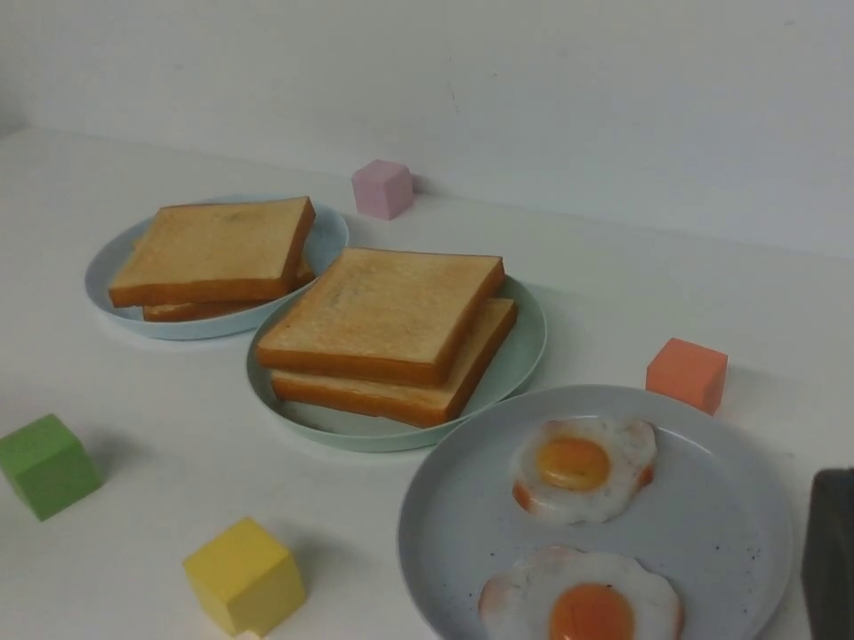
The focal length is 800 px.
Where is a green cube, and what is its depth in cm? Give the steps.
Position in the image: (46, 465)
Edge pixels: (23, 427), (70, 504)
Apparent span = √((70 - 23)² + (504 - 427)²) = 90 px
Physical span ≈ 4.8 cm
Distance = focal length · physical span / apparent span = 800 · 4.8 / 90 = 42.7 cm
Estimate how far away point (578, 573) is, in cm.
37.6
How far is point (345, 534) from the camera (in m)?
0.412
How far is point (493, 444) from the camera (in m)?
0.447
